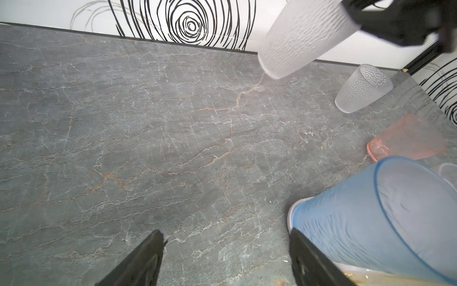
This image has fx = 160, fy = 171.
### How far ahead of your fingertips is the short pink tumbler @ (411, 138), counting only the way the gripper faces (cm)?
17.5

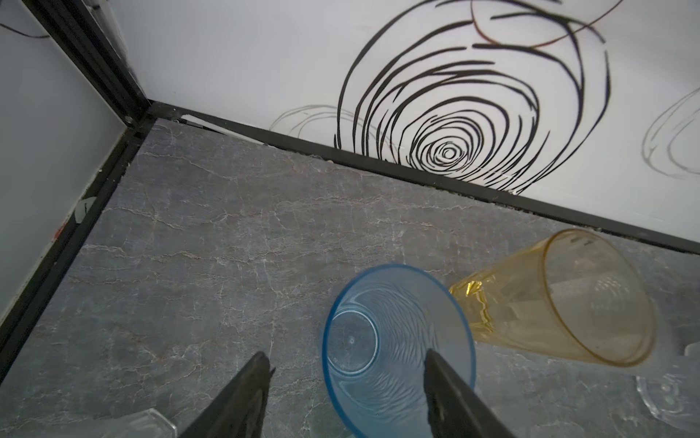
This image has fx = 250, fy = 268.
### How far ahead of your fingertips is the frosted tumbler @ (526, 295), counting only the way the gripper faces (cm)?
6.8

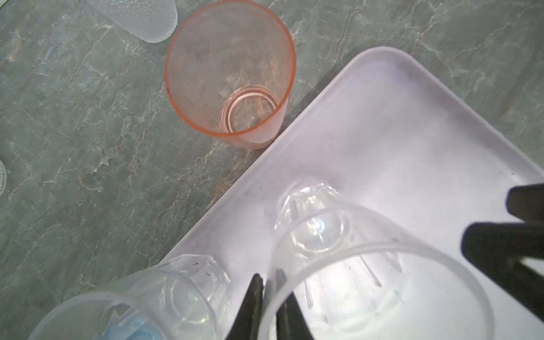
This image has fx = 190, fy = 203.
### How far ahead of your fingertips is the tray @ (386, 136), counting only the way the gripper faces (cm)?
9.9

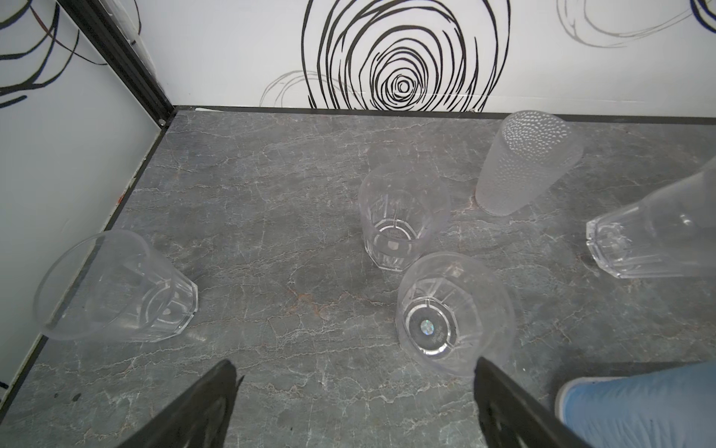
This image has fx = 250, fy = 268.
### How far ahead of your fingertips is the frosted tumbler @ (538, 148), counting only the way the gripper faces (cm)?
21.1

